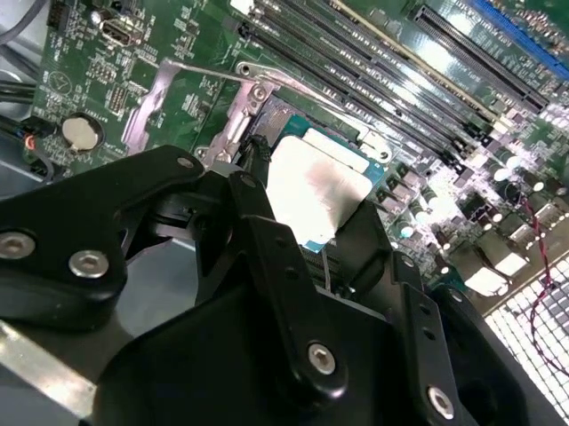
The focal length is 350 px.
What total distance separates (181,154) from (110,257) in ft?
0.167

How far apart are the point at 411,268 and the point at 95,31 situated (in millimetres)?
189

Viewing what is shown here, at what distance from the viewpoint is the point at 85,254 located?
0.064m

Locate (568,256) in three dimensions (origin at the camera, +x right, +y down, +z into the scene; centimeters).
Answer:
(16.8, 2.8, 20.5)

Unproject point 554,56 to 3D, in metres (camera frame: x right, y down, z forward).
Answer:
(0.134, -0.076, 0.172)

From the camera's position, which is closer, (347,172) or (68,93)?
(347,172)

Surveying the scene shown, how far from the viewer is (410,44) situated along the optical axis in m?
0.179

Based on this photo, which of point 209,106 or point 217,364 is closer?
point 217,364

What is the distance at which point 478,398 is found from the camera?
92 millimetres

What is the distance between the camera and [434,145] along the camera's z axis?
0.206m

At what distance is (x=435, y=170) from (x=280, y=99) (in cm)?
10.6

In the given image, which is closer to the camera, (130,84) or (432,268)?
(130,84)

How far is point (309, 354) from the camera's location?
2.47 inches

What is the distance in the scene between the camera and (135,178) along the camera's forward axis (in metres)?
0.090

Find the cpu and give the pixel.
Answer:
[313, 185]

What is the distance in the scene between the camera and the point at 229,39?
0.591 feet

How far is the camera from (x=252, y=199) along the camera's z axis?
0.105m

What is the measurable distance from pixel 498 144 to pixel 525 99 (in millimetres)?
26
